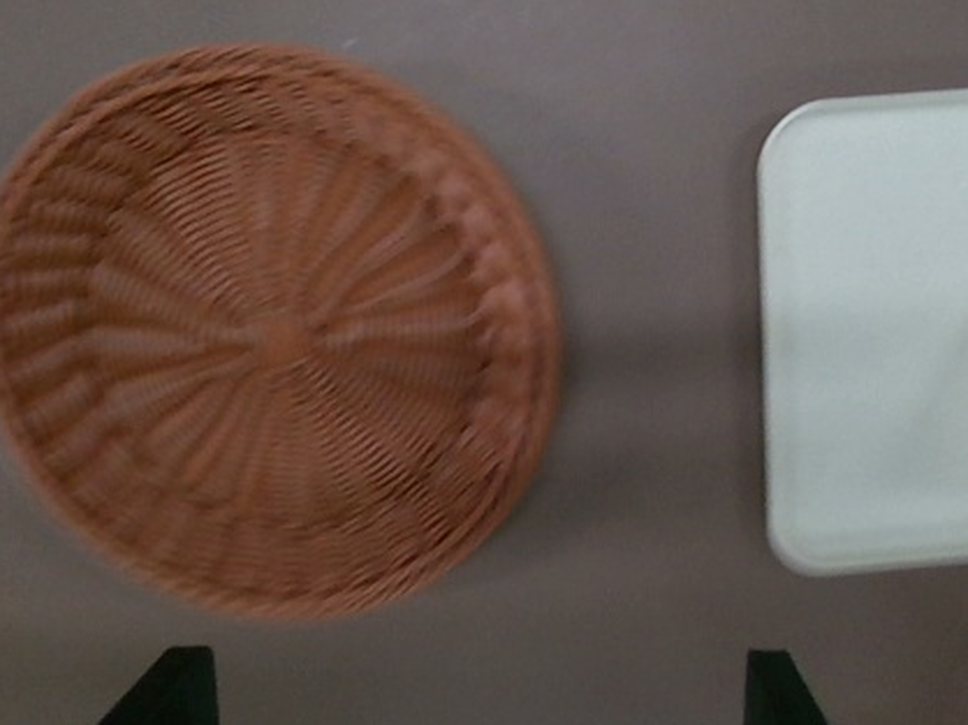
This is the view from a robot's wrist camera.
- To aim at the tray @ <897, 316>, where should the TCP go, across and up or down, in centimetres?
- 20.6 centimetres right and 2.7 centimetres up
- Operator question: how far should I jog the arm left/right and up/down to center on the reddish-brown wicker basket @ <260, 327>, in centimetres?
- 14.6 centimetres left and 2.3 centimetres up
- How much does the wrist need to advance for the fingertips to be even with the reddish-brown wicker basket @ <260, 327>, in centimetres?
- 33.2 centimetres
